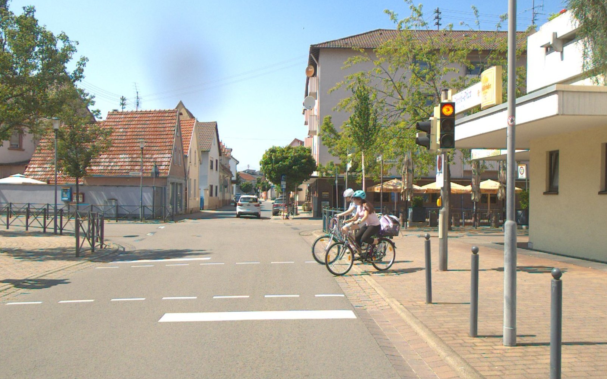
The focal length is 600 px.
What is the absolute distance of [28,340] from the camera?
6.44 m

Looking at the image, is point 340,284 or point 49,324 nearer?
point 49,324

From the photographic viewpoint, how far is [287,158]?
42513 mm

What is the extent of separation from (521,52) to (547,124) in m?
7.08

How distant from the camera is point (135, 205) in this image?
3805 centimetres

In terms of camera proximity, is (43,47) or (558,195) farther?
(43,47)

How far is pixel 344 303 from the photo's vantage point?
323 inches

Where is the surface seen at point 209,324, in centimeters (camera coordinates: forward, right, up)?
(704, -111, -152)

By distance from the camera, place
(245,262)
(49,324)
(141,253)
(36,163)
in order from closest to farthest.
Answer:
(49,324)
(245,262)
(141,253)
(36,163)

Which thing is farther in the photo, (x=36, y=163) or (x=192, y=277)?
(x=36, y=163)

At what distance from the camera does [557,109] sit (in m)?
10.5

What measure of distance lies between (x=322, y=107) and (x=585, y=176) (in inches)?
1295

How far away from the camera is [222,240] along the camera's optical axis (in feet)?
69.0

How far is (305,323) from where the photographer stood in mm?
7066

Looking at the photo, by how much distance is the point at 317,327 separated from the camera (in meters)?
6.77

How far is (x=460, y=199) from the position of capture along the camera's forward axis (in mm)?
45375

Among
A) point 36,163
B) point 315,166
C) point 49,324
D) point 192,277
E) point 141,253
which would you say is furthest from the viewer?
point 36,163

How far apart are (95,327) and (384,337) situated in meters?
3.32

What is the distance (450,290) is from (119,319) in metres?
4.72

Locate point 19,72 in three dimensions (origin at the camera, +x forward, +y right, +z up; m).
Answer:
(15.60, -7.40, 2.90)

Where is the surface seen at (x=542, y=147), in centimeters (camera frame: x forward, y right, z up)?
(1522, 600, 101)

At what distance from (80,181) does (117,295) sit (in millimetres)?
37366

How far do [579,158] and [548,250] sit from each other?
92.2 inches
